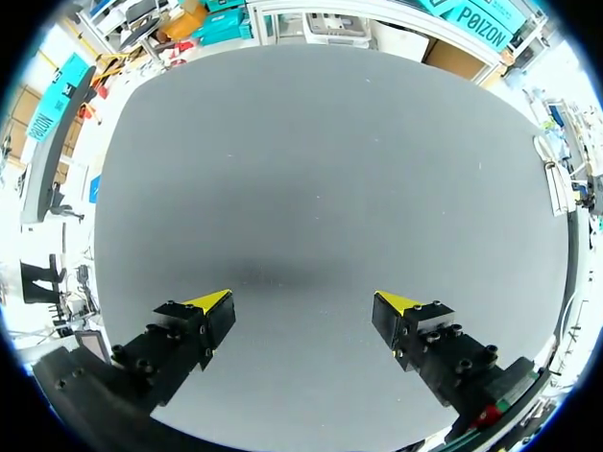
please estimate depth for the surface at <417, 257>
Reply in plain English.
Depth: 0.192 m.

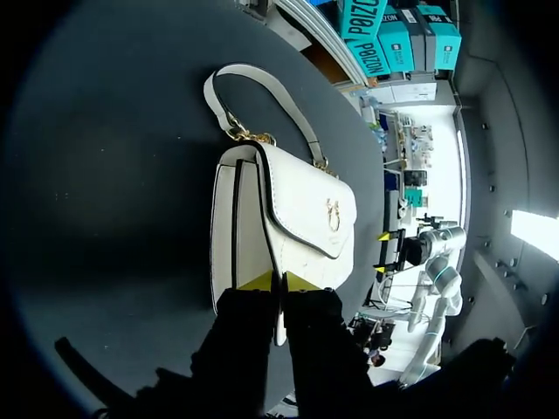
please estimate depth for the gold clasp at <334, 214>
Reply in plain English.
Depth: 0.165 m.

